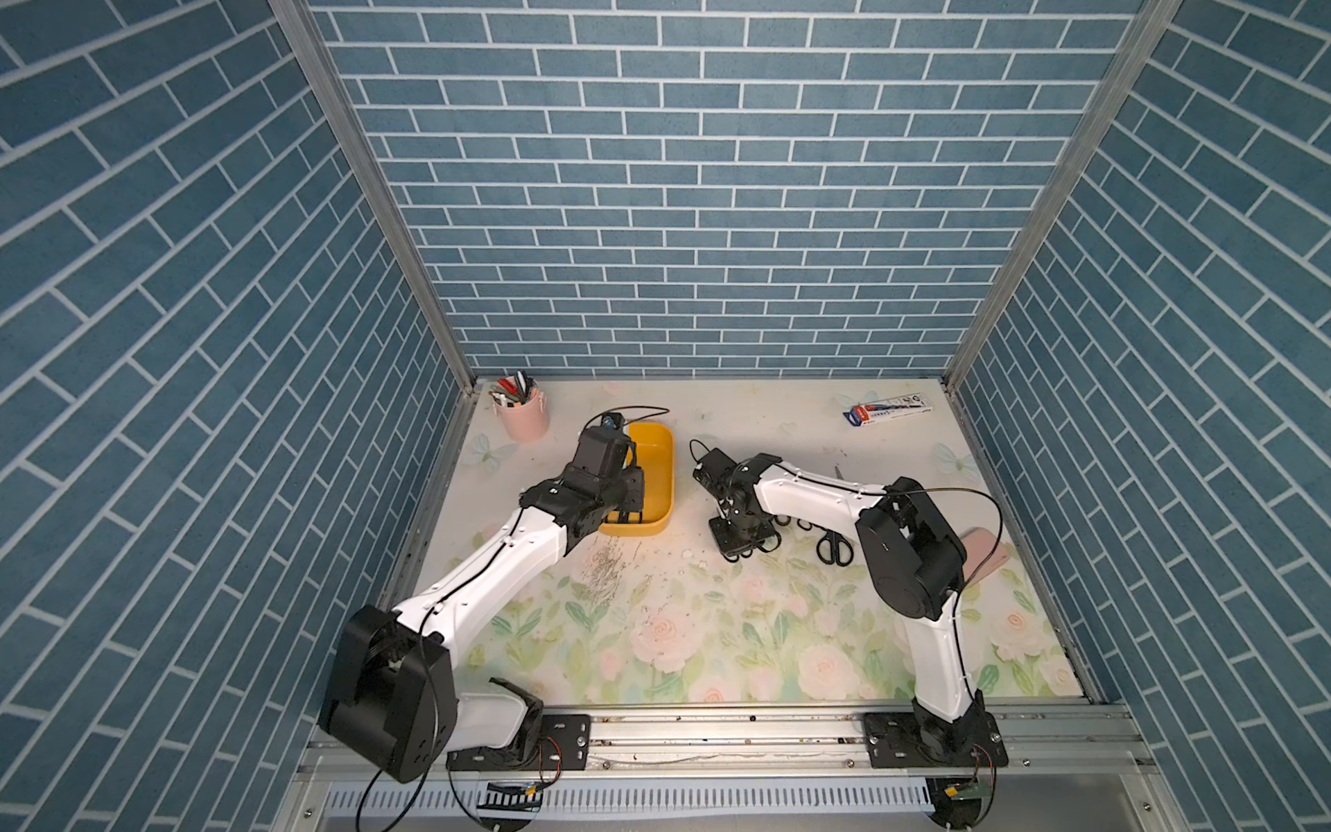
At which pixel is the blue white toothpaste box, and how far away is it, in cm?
(895, 407), 116.8 cm
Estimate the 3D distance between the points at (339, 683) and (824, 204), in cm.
96.5
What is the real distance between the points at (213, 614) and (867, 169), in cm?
113.0
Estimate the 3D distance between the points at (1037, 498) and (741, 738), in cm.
70.9
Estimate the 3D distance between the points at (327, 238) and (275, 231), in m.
0.118
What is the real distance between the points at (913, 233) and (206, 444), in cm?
113.3
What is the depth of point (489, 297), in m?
1.090
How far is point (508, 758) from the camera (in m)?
0.685
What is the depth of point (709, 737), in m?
0.769
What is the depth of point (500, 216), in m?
0.952
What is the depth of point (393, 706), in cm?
40.9
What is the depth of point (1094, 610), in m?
0.845
